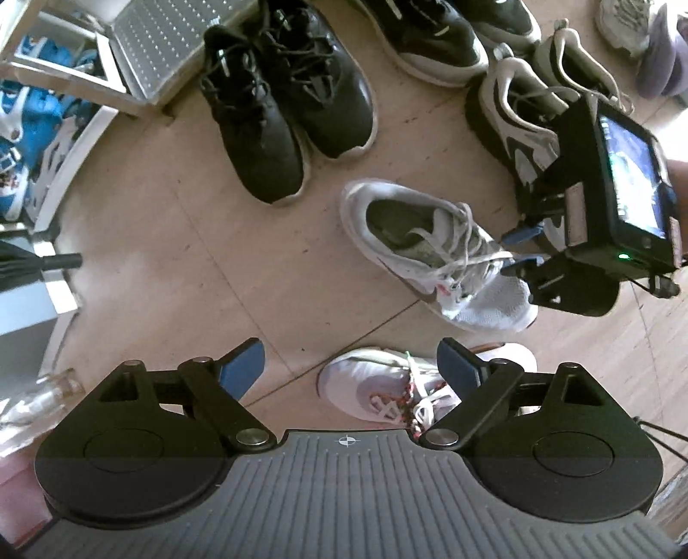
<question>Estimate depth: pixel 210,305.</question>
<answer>Approx. 16.8 in</answer>
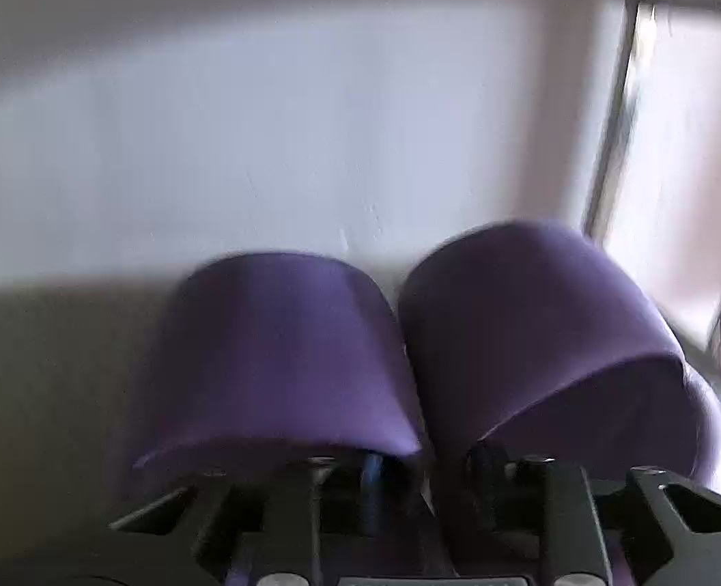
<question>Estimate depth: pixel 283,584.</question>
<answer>Approx. 2.3 in</answer>
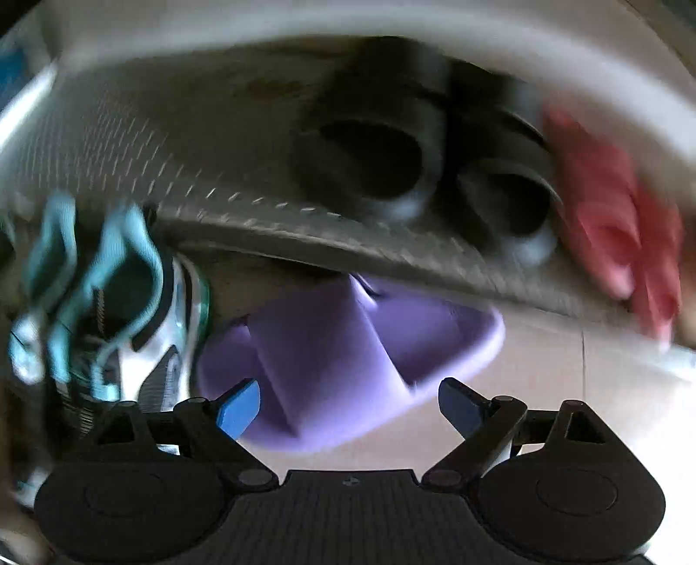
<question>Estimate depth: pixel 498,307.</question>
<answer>Approx. 10.3 in</answer>
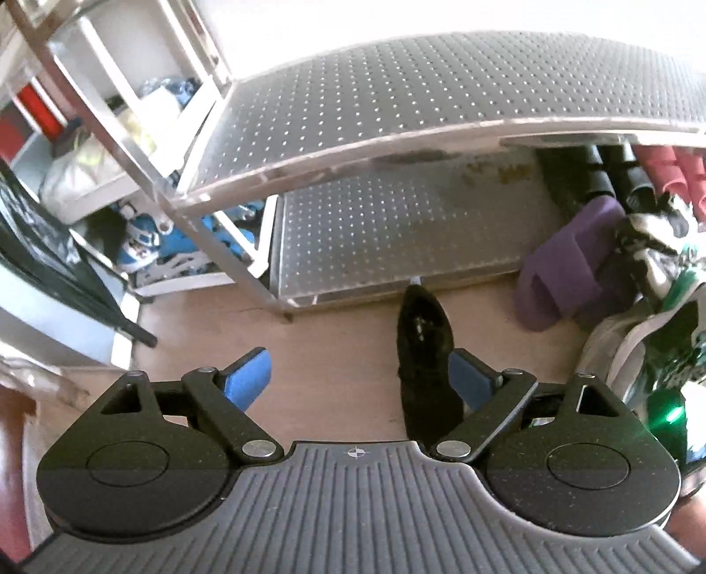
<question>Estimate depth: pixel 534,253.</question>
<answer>Approx. 18.1 in</answer>
